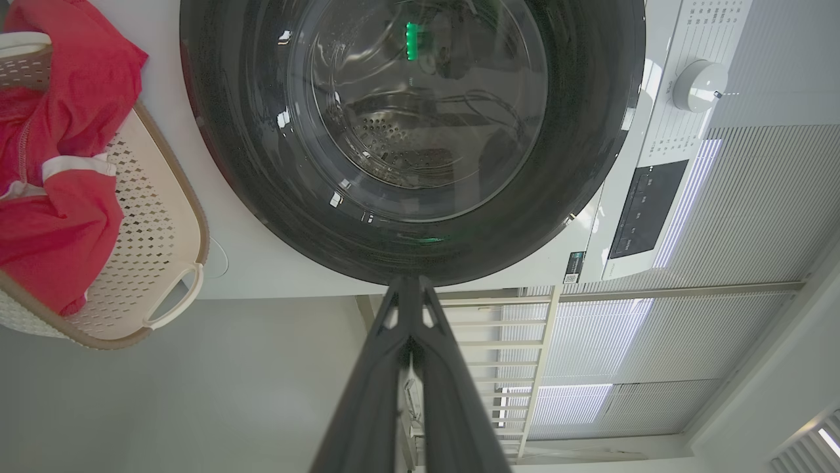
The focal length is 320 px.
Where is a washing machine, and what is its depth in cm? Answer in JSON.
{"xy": [453, 140], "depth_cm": 42.1}
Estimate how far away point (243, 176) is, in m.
0.39
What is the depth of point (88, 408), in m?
0.38
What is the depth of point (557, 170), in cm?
38.3
